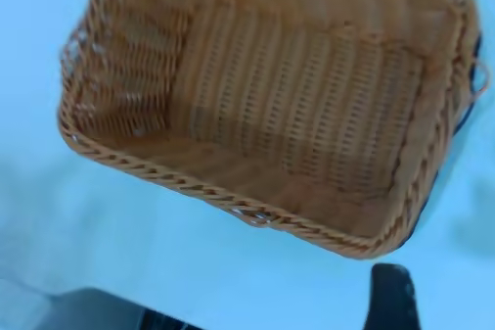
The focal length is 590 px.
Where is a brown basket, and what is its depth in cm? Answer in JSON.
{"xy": [284, 99], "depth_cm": 56.8}
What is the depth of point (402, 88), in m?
0.536
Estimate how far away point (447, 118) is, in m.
0.431
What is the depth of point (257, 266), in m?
0.590
